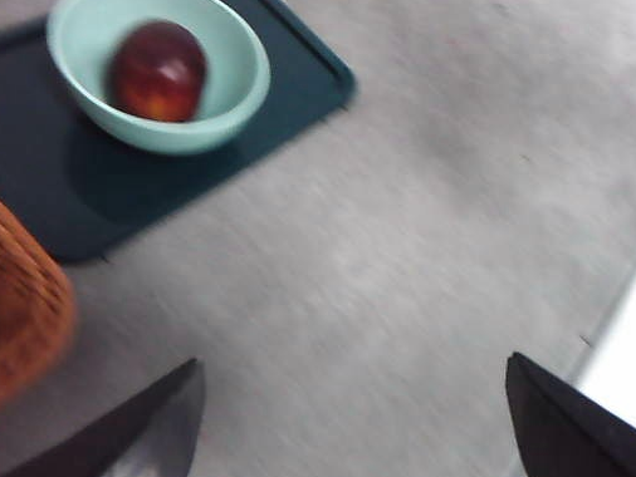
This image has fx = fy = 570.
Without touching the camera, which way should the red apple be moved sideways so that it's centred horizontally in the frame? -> Right.
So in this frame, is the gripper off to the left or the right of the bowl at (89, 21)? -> Right.
